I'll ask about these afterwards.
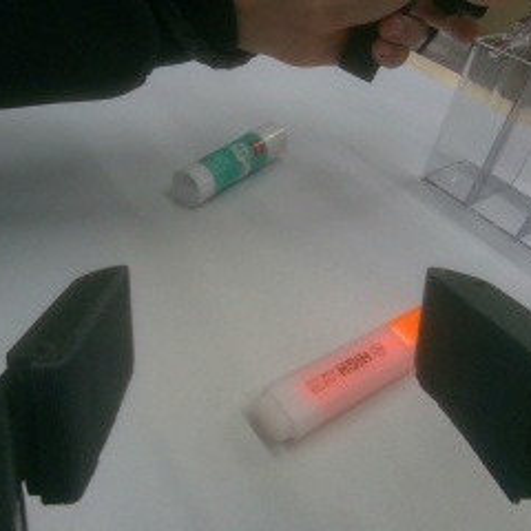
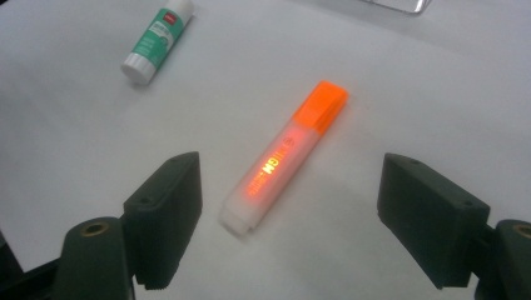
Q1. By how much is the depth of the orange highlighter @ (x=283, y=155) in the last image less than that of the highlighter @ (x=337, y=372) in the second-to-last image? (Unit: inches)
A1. 1.5

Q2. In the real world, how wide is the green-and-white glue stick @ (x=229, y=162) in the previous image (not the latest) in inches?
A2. 1.0

